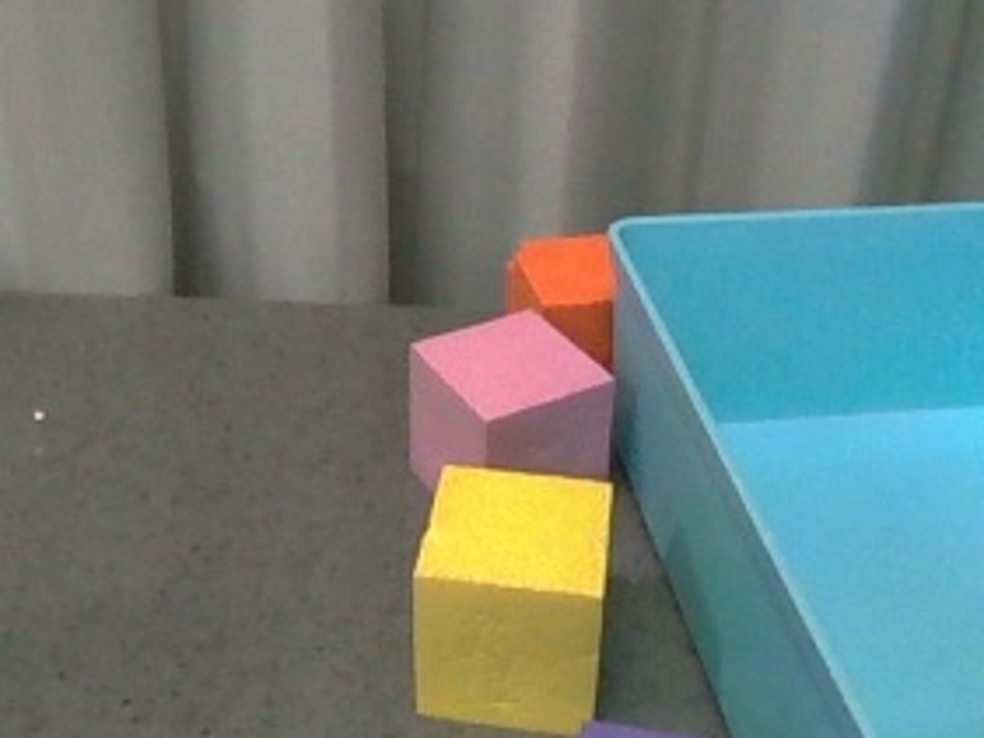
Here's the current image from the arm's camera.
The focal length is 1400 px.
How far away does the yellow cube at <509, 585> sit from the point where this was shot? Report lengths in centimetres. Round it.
The yellow cube at <509, 585> sits about 42 centimetres away.

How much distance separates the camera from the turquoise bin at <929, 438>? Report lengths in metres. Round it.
Approximately 0.59 metres.

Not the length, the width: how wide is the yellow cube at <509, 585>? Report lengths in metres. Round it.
0.06 metres or so.

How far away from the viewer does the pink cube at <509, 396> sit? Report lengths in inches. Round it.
Its depth is about 20 inches.

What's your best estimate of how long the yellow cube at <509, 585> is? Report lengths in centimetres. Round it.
Somewhere around 8 centimetres.

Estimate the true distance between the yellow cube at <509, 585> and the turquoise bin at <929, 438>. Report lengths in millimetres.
Estimated: 257 millimetres.

